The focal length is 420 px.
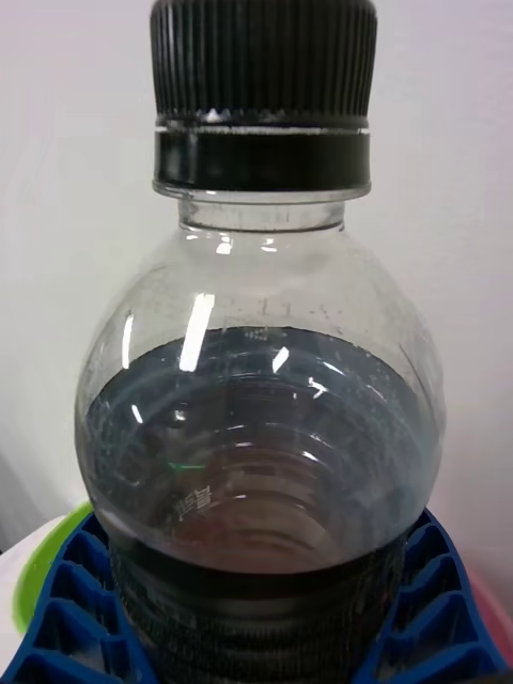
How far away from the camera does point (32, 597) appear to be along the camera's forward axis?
0.291 m

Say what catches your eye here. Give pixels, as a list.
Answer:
- bottle [260, 428]

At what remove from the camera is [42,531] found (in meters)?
0.729
